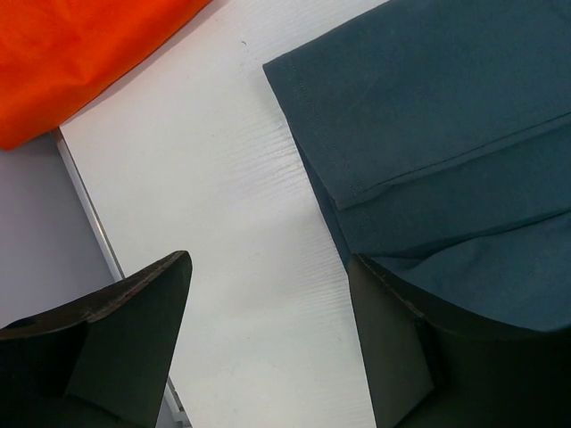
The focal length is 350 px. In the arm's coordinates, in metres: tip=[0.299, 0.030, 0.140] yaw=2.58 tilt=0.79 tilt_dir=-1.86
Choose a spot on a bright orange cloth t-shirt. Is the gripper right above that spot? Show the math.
Bright orange cloth t-shirt: at (80, 53)
Where the gripper would land: (318, 220)
Error right in the image ≈ -0.184 m
Error up in the image ≈ 0.130 m
Image right, in the arm's axes = (cos(yaw), sin(yaw)) = (cos(2.58), sin(2.58)) = (-0.846, 0.533)
Image up, in the arm's axes = (-sin(yaw), cos(yaw)) = (-0.533, -0.846)
Move = error right × image right + error up × image up = -0.184 × (-0.846, 0.533) + 0.130 × (-0.533, -0.846) = (0.086, -0.208) m
New position = tip + move = (0.299, 0.030) + (0.086, -0.208) = (0.385, -0.178) m
Length of the move = √(0.086² + (-0.208)²) = 0.225 m
Lined up (within 0.02 m)? 0.225 ≥ 0.02, so no
